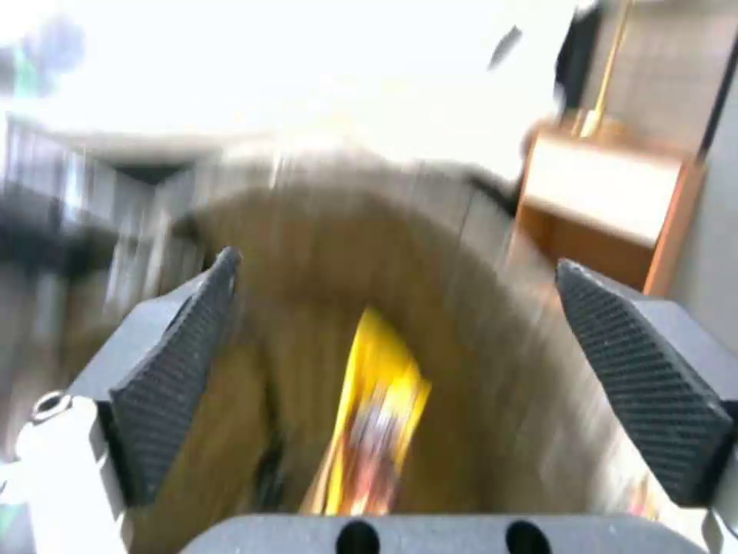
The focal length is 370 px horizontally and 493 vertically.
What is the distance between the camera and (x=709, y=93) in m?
1.022

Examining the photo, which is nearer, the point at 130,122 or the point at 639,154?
the point at 130,122

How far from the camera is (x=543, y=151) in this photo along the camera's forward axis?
107.8 cm

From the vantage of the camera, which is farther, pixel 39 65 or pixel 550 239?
pixel 550 239

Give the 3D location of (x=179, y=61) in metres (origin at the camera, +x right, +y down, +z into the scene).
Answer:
(-0.255, -0.217, 0.499)

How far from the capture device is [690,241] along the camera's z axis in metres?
1.096

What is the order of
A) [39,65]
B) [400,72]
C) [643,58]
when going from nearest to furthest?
1. [39,65]
2. [400,72]
3. [643,58]

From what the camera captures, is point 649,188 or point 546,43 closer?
point 649,188

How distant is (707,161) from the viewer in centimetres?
104.5

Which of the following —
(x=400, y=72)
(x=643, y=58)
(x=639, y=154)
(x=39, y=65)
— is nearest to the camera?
(x=39, y=65)

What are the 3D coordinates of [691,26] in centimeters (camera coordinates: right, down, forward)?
(89.8, -52.4, 103.2)

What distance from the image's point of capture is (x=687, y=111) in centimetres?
106.0

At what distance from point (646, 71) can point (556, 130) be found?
349mm

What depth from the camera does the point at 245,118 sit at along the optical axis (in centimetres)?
57.9

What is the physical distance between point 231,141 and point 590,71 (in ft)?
3.884

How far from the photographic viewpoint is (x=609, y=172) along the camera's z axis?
37.81 inches

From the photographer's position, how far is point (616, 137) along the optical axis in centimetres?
98.5

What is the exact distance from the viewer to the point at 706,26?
3.315ft

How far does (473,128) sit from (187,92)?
2.209 feet

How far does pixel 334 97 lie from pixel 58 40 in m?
0.374

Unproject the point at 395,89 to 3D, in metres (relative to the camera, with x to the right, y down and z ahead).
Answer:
(0.052, -0.278, 0.739)

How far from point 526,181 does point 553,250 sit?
12.00 inches

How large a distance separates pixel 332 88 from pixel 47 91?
0.389m
